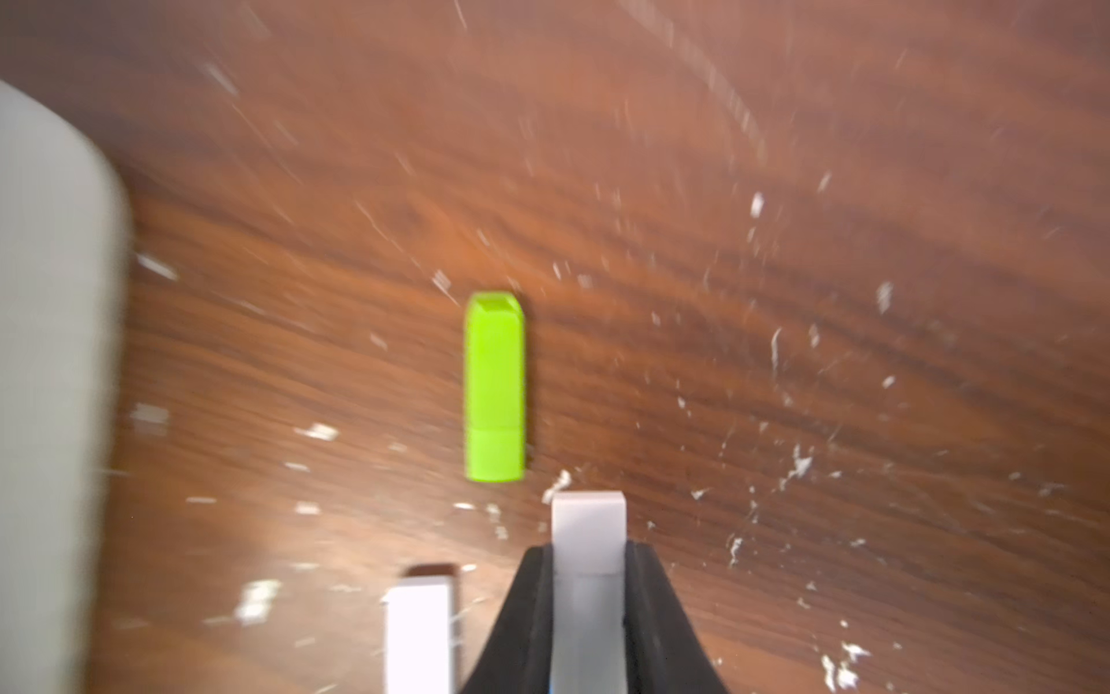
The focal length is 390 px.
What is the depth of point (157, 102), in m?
0.148
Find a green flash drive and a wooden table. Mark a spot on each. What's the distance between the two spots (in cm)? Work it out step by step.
Green flash drive: pixel (493, 388), depth ≈ 13.5 cm
Wooden table: pixel (781, 180), depth ≈ 15.8 cm
Difference across the image ≈ 13.5 cm
Depth difference = 15.8 - 13.5 = 2.3 cm
Total distance = sqrt(difference across the image^2 + depth difference^2) = sqrt(13.5^2 + 2.3^2) = 13.7 cm
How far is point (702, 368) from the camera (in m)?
0.148
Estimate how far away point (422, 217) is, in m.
0.149
